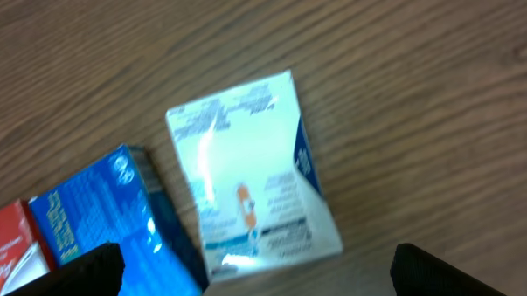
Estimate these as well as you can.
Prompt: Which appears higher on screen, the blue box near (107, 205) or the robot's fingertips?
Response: the blue box near (107, 205)

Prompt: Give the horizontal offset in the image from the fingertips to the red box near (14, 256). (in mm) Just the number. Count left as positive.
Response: +167

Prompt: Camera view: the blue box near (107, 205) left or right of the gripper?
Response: left

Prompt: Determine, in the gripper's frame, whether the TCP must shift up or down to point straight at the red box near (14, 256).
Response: down

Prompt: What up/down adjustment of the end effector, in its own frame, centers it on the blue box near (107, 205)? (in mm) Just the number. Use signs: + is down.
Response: +36

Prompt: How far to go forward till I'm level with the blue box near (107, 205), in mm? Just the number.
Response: 84

